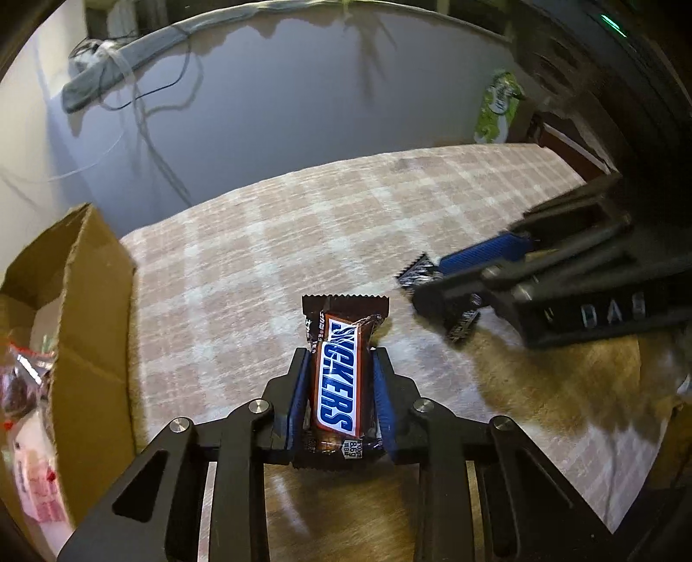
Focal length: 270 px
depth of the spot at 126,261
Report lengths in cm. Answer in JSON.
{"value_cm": 14.2}

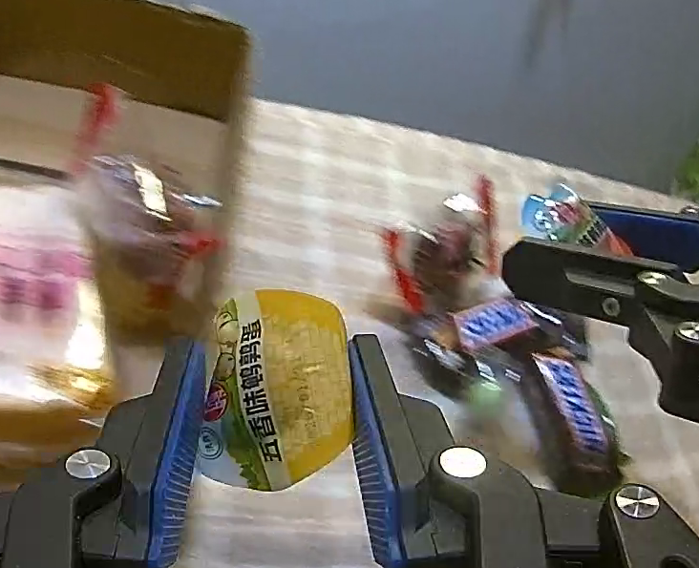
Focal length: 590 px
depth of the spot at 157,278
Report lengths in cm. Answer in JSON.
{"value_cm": 19.4}

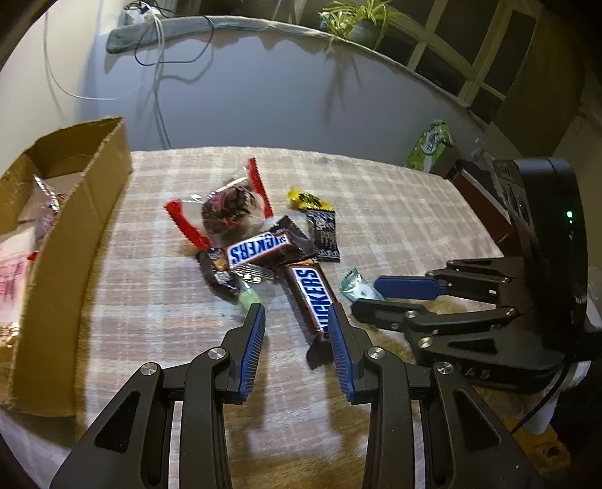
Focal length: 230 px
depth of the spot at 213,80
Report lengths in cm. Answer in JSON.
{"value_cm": 46.0}

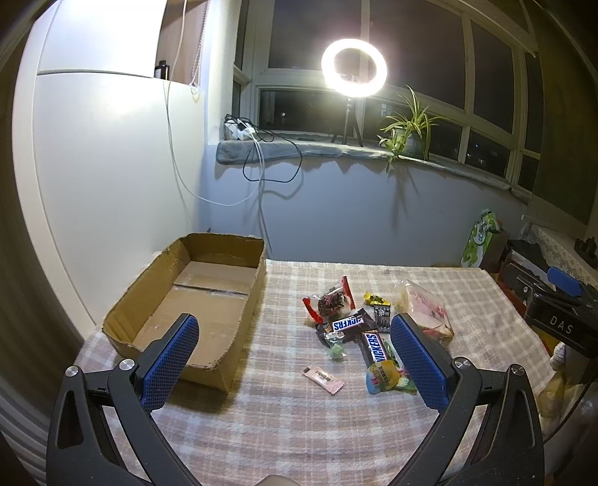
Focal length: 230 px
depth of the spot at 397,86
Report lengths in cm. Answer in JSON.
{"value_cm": 115.5}

